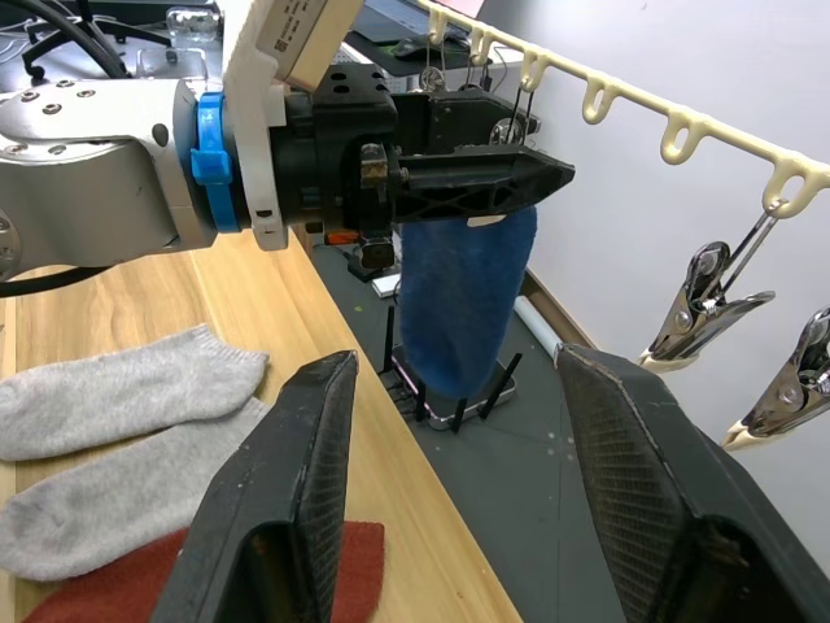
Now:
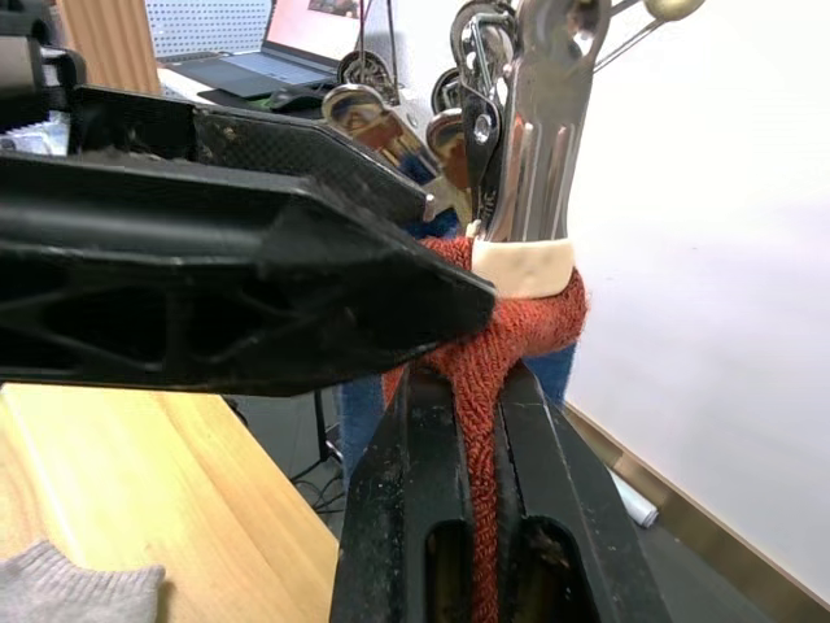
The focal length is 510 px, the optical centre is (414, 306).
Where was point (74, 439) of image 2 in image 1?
[223, 277]
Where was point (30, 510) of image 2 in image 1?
[197, 310]
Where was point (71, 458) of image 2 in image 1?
[221, 288]
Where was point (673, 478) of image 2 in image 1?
hidden
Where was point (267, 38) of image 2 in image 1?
out of view
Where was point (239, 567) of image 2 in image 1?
hidden
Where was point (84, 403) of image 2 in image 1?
[231, 257]
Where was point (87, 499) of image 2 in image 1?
[228, 312]
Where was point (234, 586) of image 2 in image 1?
hidden
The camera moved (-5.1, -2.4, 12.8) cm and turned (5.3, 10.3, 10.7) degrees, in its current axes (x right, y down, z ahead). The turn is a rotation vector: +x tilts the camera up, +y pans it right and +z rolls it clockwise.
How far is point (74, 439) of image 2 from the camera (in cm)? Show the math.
Match in image 1: (223, 277)
Lens distortion: small
Without the rotation = (223, 277) rotated by (-5.3, -10.3, -10.7) degrees = (112, 372)
Parallax in y = 372 - 439 = -67 px
Pixels from centre = 372 - 306 = 66 px
Depth = (focal length * move down - pixels from centre * move ahead) / parallax = (510 * (-2.4) - 66 * 12.8) / (-67) = (-1224 - 844.8) / (-67) = -2068.8 / (-67) = 30.9 cm
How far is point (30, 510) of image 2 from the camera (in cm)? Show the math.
Match in image 1: (197, 310)
Lens distortion: small
Without the rotation = (197, 310) rotated by (-5.3, -10.3, -10.7) degrees = (86, 414)
Parallax in y = 414 - 510 = -96 px
Pixels from centre = 414 - 306 = 108 px
Depth = (focal length * move down - pixels from centre * move ahead) / parallax = (510 * (-2.4) - 108 * 12.8) / (-96) = (-1224 - 1382.4) / (-96) = -2606.4 / (-96) = 27.2 cm
